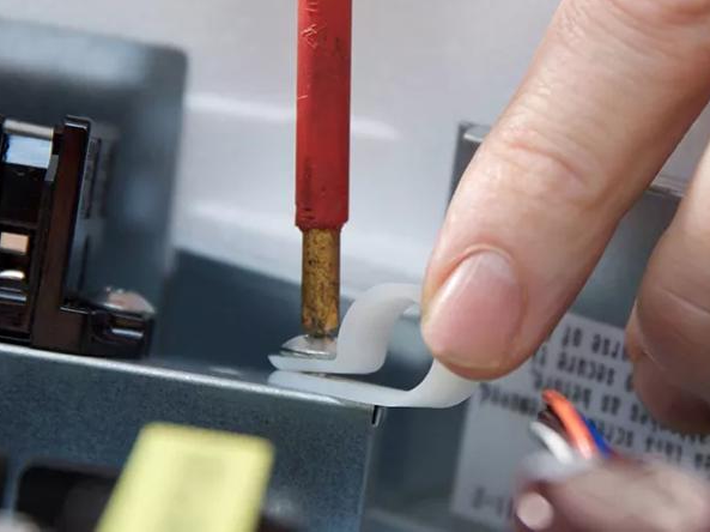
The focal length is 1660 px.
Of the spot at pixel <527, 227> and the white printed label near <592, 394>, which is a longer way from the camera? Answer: The white printed label near <592, 394>
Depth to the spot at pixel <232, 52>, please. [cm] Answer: Around 26.5 centimetres
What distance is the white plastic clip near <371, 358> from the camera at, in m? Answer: Around 0.224 metres
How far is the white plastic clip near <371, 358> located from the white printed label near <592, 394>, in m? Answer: Around 0.040 metres
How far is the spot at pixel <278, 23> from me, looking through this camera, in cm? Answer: Around 26.3 centimetres
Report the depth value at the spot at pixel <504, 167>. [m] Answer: Around 0.219 metres
